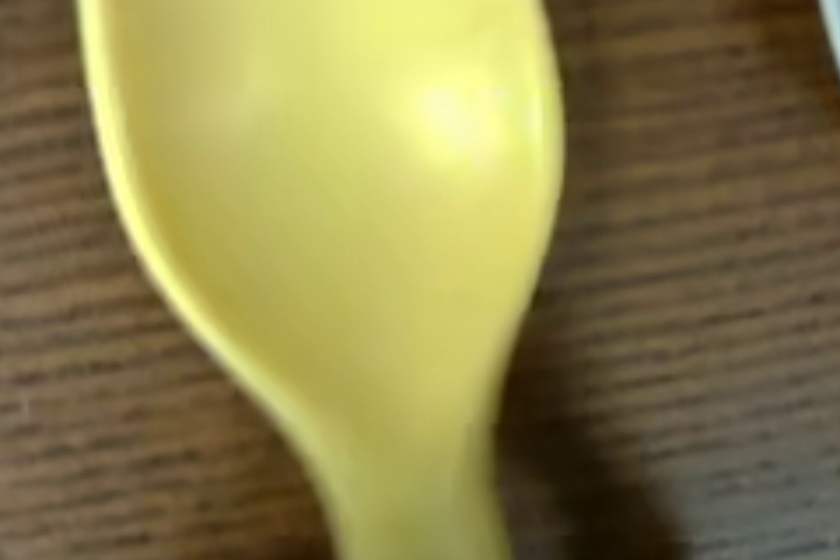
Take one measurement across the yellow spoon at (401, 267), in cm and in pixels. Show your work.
Real size ≈ 2.8 cm
Opposite edges: (174, 309), (549, 241)
Size in pixels = sqrt((549 - 174)^2 + (309 - 241)^2) = 381 px
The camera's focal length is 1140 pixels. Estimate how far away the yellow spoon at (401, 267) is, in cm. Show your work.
Distance = focal length * real size / size in pixels = 1140 * 2.8 / 381 = 8.4 cm
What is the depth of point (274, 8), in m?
0.082
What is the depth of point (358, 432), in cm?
8.7
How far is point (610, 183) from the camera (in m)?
0.095
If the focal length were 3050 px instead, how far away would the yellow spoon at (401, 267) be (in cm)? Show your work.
Distance = focal length * real size / size in pixels = 3050 * 2.8 / 381 = 22.4 cm
